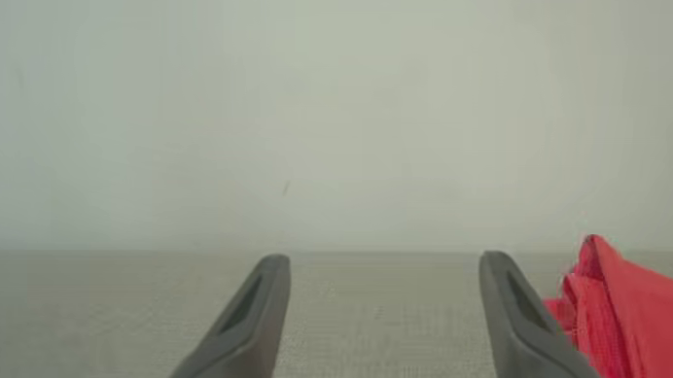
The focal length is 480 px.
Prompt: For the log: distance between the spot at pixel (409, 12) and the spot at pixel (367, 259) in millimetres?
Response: ~236 millimetres.

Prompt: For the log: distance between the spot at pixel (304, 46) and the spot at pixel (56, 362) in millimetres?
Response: ~342 millimetres.

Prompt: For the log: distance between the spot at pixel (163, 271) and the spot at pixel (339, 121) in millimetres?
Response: ~227 millimetres.

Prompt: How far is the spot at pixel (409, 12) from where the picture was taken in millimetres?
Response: ~459 millimetres.

